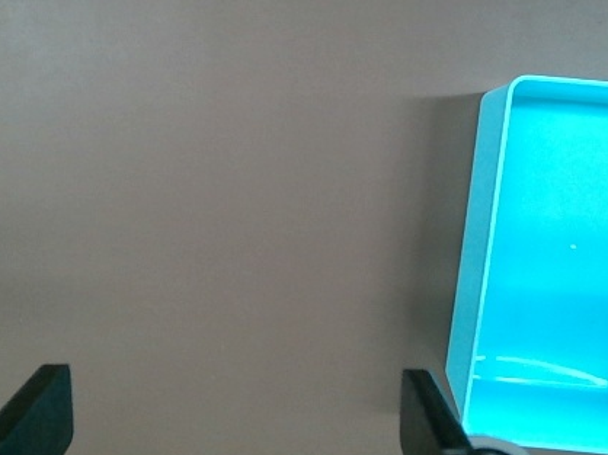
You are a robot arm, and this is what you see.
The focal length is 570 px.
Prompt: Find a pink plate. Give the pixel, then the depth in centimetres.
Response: I don't see a pink plate.

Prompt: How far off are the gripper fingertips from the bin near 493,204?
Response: 36.1 centimetres

